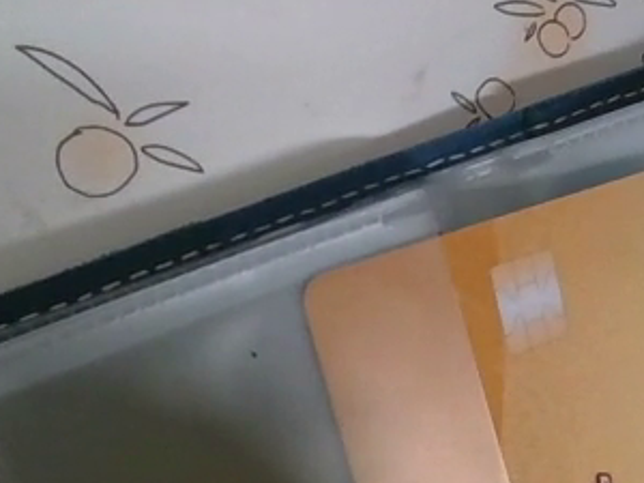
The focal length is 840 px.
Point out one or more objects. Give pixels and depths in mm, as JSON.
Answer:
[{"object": "orange-gold plastic card", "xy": [563, 443], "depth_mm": 99}]

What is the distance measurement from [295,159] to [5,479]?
0.05 metres

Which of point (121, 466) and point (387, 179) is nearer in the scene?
point (121, 466)

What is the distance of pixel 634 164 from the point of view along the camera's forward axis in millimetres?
106

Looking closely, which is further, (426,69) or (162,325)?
(426,69)

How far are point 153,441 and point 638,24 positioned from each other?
8.9cm

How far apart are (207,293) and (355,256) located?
0.02 metres

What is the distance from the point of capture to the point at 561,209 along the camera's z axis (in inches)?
3.86

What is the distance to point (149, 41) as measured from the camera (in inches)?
3.80

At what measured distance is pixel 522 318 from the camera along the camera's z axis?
9.6 cm

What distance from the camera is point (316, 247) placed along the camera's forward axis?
0.294ft

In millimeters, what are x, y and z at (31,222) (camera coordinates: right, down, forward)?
(-31, -2, 91)

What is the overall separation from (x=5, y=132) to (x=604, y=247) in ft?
0.23

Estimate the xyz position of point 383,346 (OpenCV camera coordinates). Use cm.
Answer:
(0.7, 1.2, 9.2)

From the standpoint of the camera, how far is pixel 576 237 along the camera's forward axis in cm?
9.9

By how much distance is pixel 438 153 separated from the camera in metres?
0.11

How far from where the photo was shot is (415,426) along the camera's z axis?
3.66 inches
